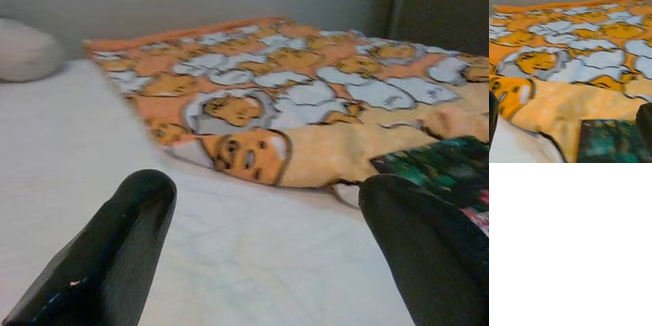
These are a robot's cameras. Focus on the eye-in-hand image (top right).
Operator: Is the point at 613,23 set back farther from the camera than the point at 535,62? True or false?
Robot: true
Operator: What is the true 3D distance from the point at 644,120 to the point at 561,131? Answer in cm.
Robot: approximately 18.7 cm
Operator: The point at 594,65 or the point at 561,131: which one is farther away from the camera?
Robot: the point at 594,65
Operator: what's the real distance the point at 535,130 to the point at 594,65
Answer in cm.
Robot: approximately 25.4 cm
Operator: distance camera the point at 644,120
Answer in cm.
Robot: approximately 10.0 cm
